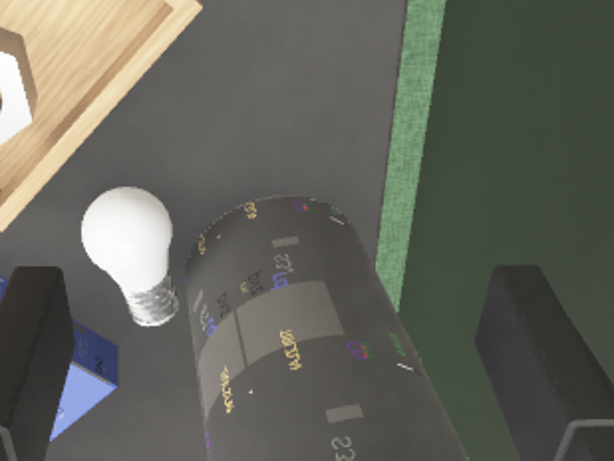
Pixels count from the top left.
<question>I need the actual distance from the bulb at (134,251) to the can at (324,416), not the on-screen one. Report lengths in centimetres. Format: JSON</question>
<answer>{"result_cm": 8.1}</answer>
<question>The can at (324,416) closer than the bulb at (134,251)? Format: JSON</question>
<answer>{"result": true}</answer>
<question>how far away is the surface at (318,454) from the camera in this shot
Report lengths in centimetres. Format: JSON</question>
<answer>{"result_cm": 15.4}</answer>
<question>The surface at (493,416) farther than the surface at (505,46) by? Report lengths in centimetres. Format: JSON</question>
<answer>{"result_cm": 13.5}</answer>
<question>need distance the surface at (348,448) to the surface at (569,277)
Report lengths in centimetres. Format: JSON</question>
<answer>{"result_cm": 64.9}</answer>
